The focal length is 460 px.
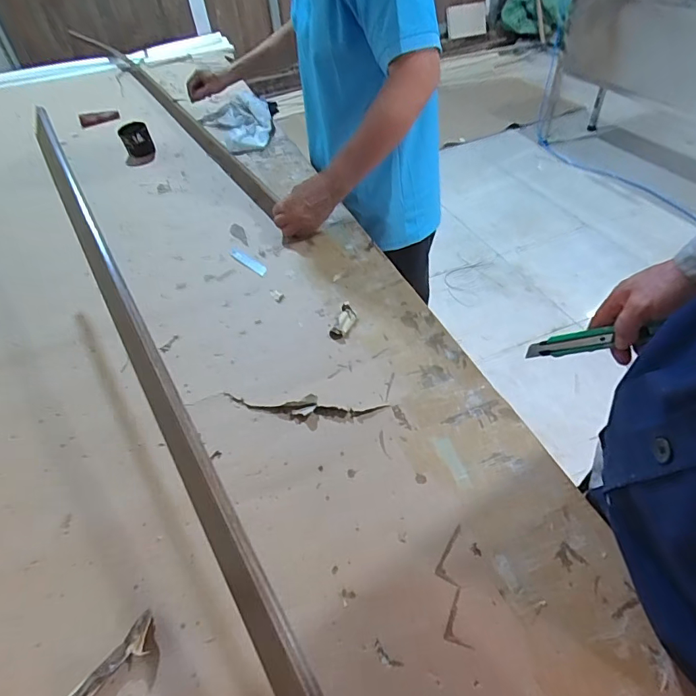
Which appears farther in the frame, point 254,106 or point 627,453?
point 254,106

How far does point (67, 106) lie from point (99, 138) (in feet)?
0.635

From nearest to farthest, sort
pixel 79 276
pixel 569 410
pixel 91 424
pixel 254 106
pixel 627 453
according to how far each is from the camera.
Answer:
pixel 627 453, pixel 91 424, pixel 79 276, pixel 254 106, pixel 569 410

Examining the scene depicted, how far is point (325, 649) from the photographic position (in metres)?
0.376

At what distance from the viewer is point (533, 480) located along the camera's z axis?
46.3 centimetres

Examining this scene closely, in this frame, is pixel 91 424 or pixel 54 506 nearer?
pixel 54 506

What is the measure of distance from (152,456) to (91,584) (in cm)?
13.3

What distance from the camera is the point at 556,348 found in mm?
581

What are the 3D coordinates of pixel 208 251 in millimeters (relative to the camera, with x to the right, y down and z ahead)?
(-237, -164, 786)

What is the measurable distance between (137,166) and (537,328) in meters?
1.422

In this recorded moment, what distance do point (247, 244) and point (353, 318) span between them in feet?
0.905

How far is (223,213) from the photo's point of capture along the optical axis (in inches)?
33.90

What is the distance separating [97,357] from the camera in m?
0.629

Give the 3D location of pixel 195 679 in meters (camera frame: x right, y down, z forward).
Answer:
(-0.122, 0.266, 0.370)

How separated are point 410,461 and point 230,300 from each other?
0.376 meters

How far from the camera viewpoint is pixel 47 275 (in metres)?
0.776

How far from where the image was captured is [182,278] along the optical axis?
74.4 centimetres

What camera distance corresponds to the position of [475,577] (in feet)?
1.330

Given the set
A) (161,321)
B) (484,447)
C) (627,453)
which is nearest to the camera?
(627,453)

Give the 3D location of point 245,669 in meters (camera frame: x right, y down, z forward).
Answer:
(-0.083, 0.260, 0.372)

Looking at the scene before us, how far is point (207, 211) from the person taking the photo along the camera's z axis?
867 mm

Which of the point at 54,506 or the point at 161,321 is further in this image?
the point at 161,321

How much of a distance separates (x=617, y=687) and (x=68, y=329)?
73.7 cm
